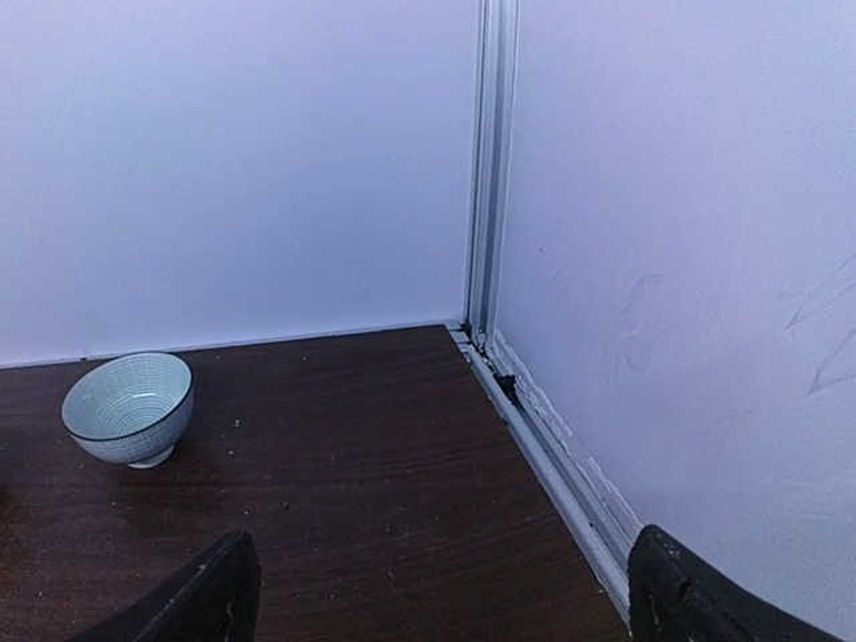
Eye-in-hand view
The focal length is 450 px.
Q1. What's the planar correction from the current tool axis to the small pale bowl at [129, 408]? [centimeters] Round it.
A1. left 25 centimeters; down 11 centimeters

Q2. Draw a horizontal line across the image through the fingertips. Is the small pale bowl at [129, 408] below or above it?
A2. above

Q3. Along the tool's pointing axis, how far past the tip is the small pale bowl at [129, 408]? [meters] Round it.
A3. approx. 0.19 meters

